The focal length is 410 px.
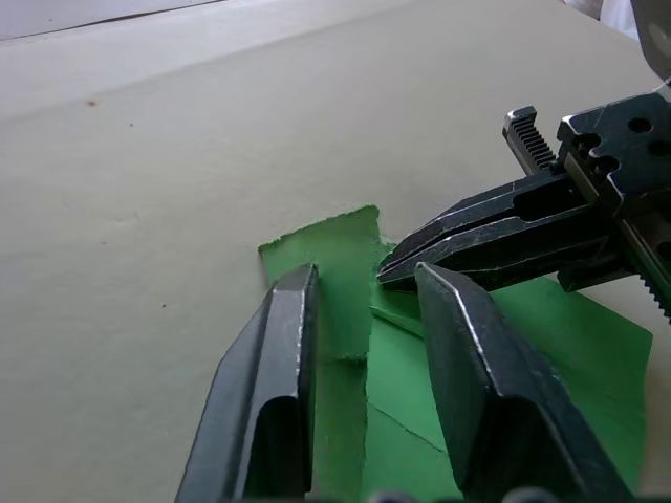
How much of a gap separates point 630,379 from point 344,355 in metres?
0.12

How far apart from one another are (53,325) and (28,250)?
1.11 inches

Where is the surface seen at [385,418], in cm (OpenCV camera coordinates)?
(1.4, 4.7, 11.4)

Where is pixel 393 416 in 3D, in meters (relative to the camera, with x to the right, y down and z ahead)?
(0.016, 0.046, 0.115)

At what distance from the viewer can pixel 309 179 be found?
0.17 metres

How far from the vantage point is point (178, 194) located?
0.15m

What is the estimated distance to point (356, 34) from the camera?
270mm

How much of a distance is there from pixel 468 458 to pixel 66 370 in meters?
0.10

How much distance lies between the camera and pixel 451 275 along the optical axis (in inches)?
3.67

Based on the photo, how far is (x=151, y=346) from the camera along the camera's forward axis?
11.4 cm

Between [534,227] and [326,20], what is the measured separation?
216 millimetres

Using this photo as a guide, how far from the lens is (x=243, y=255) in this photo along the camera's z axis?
143mm

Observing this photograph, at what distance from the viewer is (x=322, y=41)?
0.25 m

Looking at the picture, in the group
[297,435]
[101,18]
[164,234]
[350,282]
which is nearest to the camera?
[297,435]

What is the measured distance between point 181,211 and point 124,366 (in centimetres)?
6.0

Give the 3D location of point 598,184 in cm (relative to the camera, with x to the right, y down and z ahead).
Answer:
(7.4, -1.8, 11.6)

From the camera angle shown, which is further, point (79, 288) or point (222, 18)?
point (222, 18)

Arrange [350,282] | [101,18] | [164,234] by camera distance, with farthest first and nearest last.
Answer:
[101,18], [164,234], [350,282]

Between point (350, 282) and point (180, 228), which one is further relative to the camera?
point (180, 228)

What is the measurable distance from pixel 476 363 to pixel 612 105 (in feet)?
0.34

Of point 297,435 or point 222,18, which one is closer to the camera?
point 297,435

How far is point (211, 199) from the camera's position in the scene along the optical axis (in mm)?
156

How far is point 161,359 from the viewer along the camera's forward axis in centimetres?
11.2
